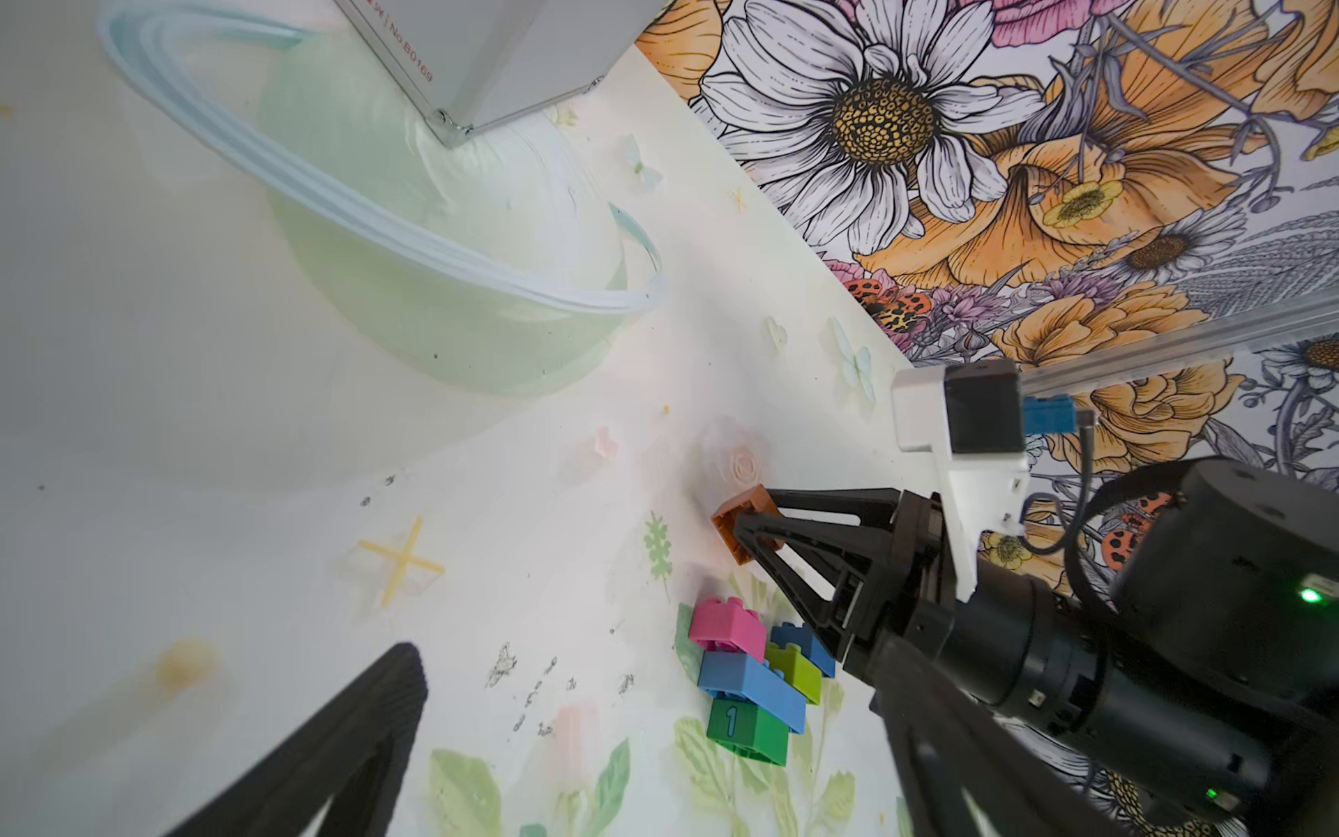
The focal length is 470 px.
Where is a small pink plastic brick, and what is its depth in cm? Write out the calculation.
Position in the image: (727, 629)
Edge pixels: (693, 618), (766, 633)
Size in the image = sqrt((766 - 693)^2 + (633 - 618)^2) = 75 px
True size ≈ 4.2 cm
Depth = focal length * true size / size in the image = 470 * 4.2 / 75 = 26.3 cm
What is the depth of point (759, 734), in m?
0.256
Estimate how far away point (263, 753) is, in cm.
14.2
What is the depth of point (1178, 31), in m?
0.386
